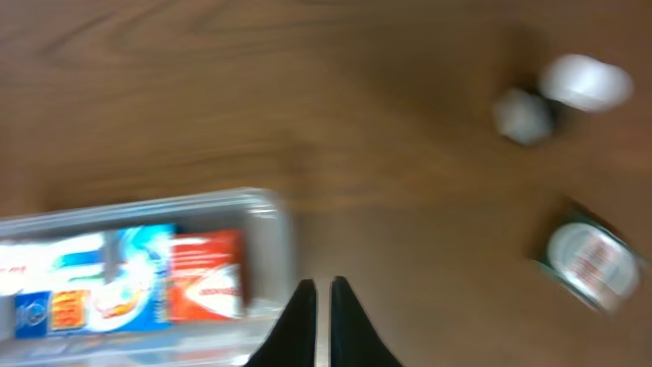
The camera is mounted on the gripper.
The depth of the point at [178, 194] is 37cm.
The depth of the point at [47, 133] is 40cm.
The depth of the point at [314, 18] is 39cm.
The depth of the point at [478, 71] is 36cm.
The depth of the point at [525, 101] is 35cm.
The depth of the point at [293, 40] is 38cm.
